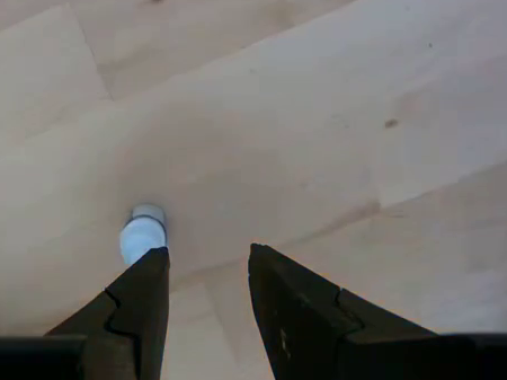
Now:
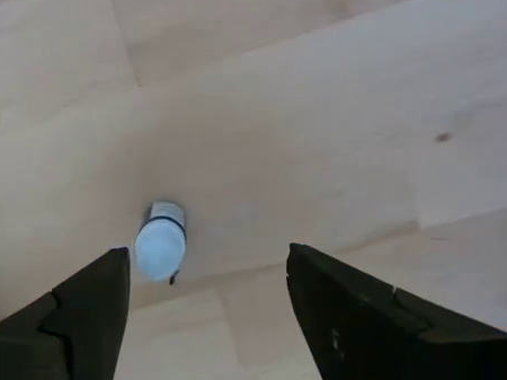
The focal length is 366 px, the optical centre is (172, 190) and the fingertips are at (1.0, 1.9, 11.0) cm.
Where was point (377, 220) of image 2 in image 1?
[341, 204]
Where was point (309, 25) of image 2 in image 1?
[259, 34]
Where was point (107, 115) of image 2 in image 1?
[85, 131]
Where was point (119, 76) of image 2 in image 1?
[94, 94]
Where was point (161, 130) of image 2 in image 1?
[135, 139]
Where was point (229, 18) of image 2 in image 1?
[189, 35]
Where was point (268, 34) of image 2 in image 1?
[225, 45]
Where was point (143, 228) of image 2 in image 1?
[124, 227]
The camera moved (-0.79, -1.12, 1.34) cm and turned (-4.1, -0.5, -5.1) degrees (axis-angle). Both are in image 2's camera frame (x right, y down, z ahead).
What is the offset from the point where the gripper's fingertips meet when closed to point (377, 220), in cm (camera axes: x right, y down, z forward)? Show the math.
Same point in image 1: (341, 204)
Lens distortion: small
Corrected for the turn = (341, 204) rotated by (4.1, 0.5, 5.1) degrees = (344, 193)
Parallax in x = 344 - 377 = -33 px
Pixels from centre = 344 - 172 = 172 px
Depth = (focal length · move right - pixels from centre · move ahead) / parallax = (366 · (-0.79) - 172 · 1.34) / (-33) = (-289.14 - 230.48) / (-33) = -519.62 / (-33) = 15.7 cm
Right of the camera = (x - centre x) · depth / focal length = (377 - 172) · 15.7 / 366 = 8.8 cm
Down from the camera = (y - centre y) · depth / focal length = (220 - 190) · 15.7 / 366 = 1.3 cm
From the fingertips = (right, down, depth) - fingertips = (8.8, 1.3, 15.7) - (1.0, 1.9, 11.0) = (7.8, -0.6, 4.7) cm
Between the fingers? no
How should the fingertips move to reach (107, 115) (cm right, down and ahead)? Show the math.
Same point in image 1: (85, 131)
Lens distortion: small
Corrected for the turn = (85, 131) rotated by (4.1, 0.5, 5.1) degrees = (94, 96)
Parallax in y = 96 - 115 = -19 px
Pixels from centre = 96 - 190 = -94 px
Depth = (focal length · move down - pixels from centre · move ahead) / parallax = (366 · (-1.12) - (-94) · 1.34) / (-19) = (-409.92 - (-125.96)) / (-19) = -283.96 / (-19) = 14.9 cm
Right of the camera = (x - centre x) · depth / focal length = (107 - 172) · 14.9 / 366 = -2.6 cm
Down from the camera = (y - centre y) · depth / focal length = (115 - 190) · 14.9 / 366 = -3.1 cm
From the fingertips = (right, down, depth) - fingertips = (-2.6, -3.1, 14.9) - (1.0, 1.9, 11.0) = (-3.6, -5.0, 3.9) cm
Between the fingers? no
